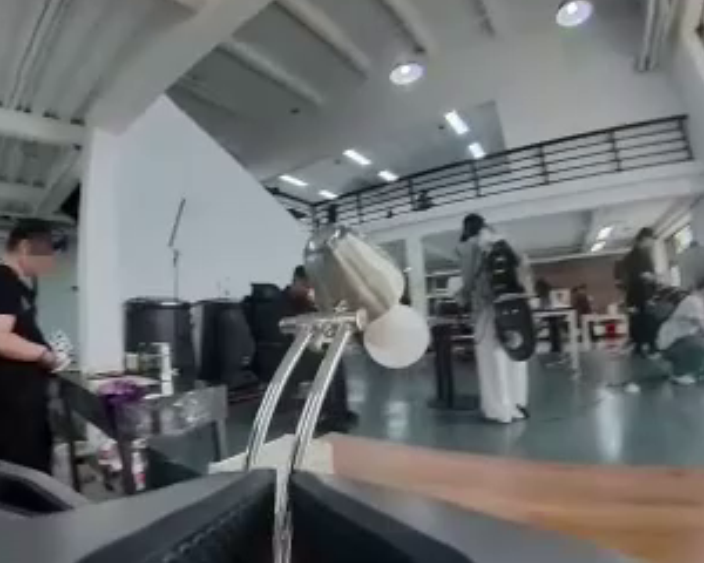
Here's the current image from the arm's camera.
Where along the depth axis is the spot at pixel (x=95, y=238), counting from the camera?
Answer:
approximately 216.6 cm
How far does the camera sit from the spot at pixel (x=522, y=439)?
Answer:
approximately 207.3 cm
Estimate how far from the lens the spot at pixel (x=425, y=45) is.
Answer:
approximately 624.6 cm
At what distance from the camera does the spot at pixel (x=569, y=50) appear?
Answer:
approximately 548.8 cm
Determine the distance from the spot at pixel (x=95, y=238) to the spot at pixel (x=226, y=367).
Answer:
approximately 187.3 cm
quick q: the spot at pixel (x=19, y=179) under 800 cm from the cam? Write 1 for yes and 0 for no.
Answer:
1
